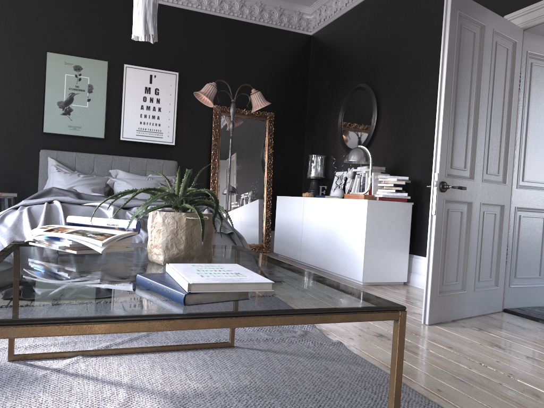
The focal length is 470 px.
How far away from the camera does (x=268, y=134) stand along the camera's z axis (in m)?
7.36

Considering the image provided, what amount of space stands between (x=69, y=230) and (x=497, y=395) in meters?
1.98

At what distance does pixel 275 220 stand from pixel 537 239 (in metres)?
4.09

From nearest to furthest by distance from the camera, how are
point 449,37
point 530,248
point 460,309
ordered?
point 449,37 < point 460,309 < point 530,248

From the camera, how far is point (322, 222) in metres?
5.63

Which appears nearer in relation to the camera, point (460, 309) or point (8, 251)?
point (8, 251)

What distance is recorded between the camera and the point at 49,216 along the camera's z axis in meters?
3.92

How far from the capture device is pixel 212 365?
90.0 inches

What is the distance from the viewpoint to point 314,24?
24.4 ft

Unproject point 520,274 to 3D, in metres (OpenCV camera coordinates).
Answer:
(2.18, 0.53, 4.13)

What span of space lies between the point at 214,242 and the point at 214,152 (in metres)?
2.99

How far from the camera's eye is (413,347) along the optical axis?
2.81 metres

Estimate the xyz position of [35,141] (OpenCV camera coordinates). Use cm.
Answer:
(-313, -95, 623)

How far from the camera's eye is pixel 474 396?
212 centimetres

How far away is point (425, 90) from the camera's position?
500 cm

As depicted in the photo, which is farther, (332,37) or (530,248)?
(332,37)

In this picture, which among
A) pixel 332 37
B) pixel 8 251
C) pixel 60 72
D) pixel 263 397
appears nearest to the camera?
pixel 8 251

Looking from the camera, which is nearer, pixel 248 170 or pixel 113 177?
pixel 113 177

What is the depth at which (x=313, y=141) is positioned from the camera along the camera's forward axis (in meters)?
7.40

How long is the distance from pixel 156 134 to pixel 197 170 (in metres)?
0.79

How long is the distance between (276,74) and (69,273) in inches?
257

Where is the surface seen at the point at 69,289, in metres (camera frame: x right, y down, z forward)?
(-0.52, 0.19, 1.20)

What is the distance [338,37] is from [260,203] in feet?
8.85
